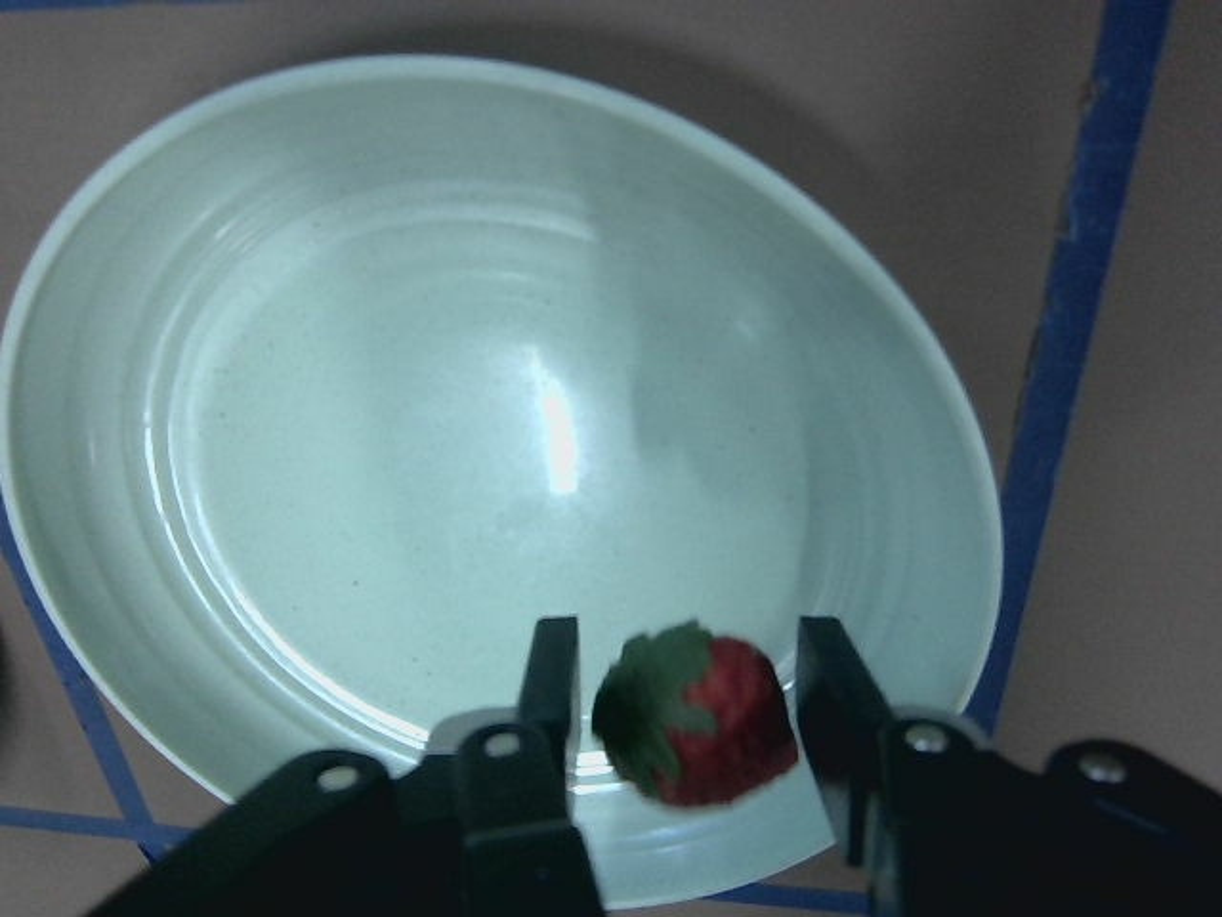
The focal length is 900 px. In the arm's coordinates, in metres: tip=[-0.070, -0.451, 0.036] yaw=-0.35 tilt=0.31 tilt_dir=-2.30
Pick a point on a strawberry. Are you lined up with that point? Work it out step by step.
Strawberry: at (690, 705)
Spot straight below the gripper: (691, 671)
Error right in the image ≈ 0.002 m
Error up in the image ≈ 0.009 m, after correcting for the viewing angle (in raw pixels, the point is below the landing spot)
Image right, in the arm's axes = (cos(yaw), sin(yaw)) = (cos(-0.35), sin(-0.35)) = (0.939, -0.343)
Image up, in the arm's axes = (-sin(yaw), cos(yaw)) = (0.343, 0.939)
Move = error right * image right + error up * image up = 0.002 * (0.939, -0.343) + 0.009 * (0.343, 0.939) = (0.005, 0.008) m
Goal = tip + move = (-0.070, -0.451) + (0.005, 0.008) = (-0.065, -0.443) m
Length of the move = sqrt(0.005^2 + 0.008^2) = 0.009 m
Lined up (within 0.02 m)? 0.009 < 0.02, so yes
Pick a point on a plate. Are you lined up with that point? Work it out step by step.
Plate: at (405, 358)
Spot straight below the gripper: (691, 671)
Error right in the image ≈ -0.059 m
Error up in the image ≈ 0.043 m
Image right, in the arm's axes = (cos(yaw), sin(yaw)) = (cos(-0.35), sin(-0.35)) = (0.939, -0.343)
Image up, in the arm's axes = (-sin(yaw), cos(yaw)) = (0.343, 0.939)
Move = error right * image right + error up * image up = -0.059 * (0.939, -0.343) + 0.043 * (0.343, 0.939) = (-0.041, 0.061) m
Goal = tip + move = (-0.070, -0.451) + (-0.041, 0.061) = (-0.111, -0.390) m
Length of the move = sqrt((-0.041)^2 + 0.061^2) = 0.073 m
Lined up (within 0.02 m)? 0.073 >= 0.02, so no
